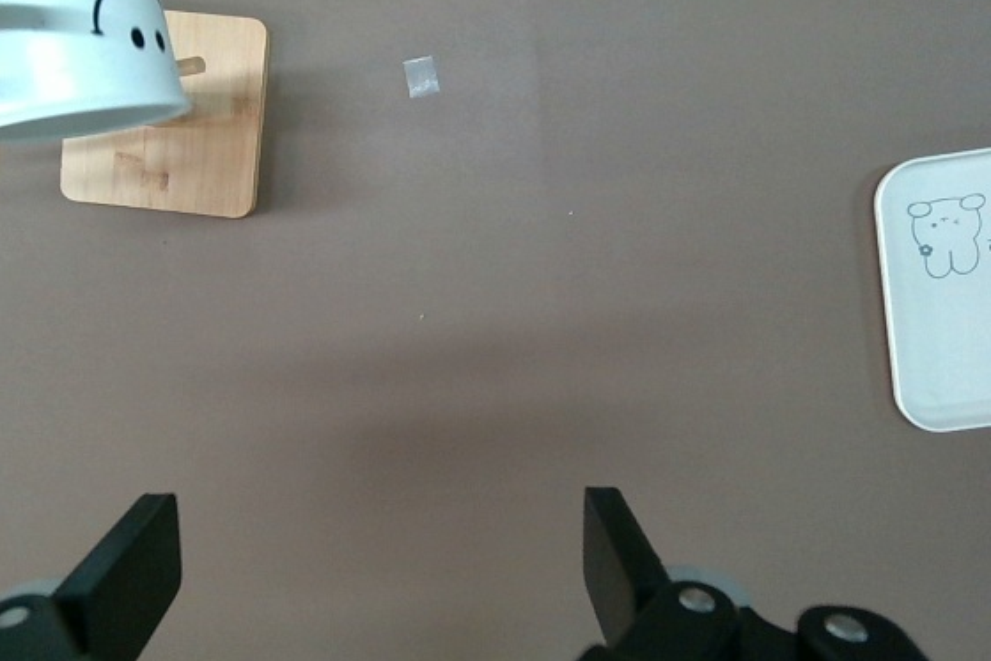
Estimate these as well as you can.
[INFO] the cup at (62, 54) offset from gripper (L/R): 0.137 meters to the left
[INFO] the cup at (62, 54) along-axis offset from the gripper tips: 0.122 meters
